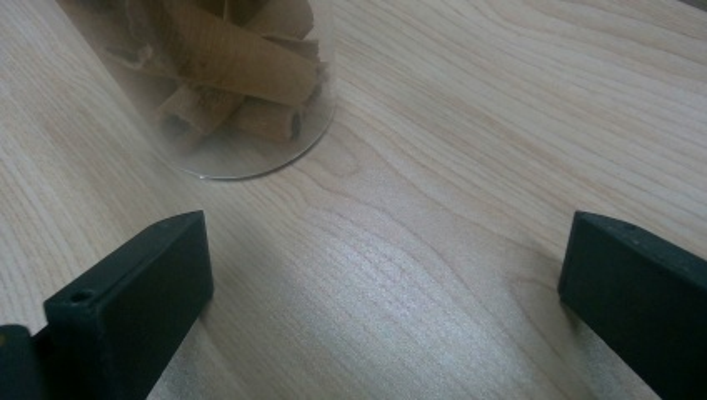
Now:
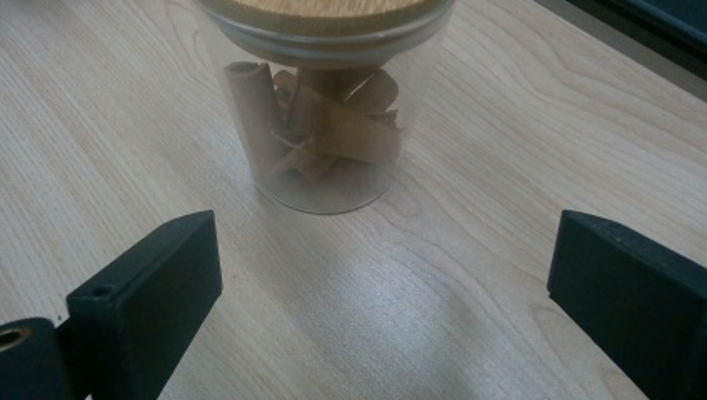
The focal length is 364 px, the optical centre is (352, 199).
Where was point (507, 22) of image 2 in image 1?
out of view
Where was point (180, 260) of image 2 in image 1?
on the gripper
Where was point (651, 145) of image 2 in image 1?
[654, 71]
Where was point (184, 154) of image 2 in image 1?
[69, 123]
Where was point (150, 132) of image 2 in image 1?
[31, 102]
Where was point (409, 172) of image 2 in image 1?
[345, 124]
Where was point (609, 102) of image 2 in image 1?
[597, 27]
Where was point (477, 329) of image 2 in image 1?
[433, 312]
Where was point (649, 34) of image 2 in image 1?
out of view
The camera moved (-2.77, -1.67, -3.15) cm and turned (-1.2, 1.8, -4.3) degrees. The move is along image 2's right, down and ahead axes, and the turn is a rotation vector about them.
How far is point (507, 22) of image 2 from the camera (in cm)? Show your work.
Same point in image 1: out of view, so can't triangulate
Depth: about 19.7 cm
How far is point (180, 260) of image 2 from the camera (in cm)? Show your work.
Same point in image 1: it moves with the camera, so can't triangulate
Depth: about 7.1 cm
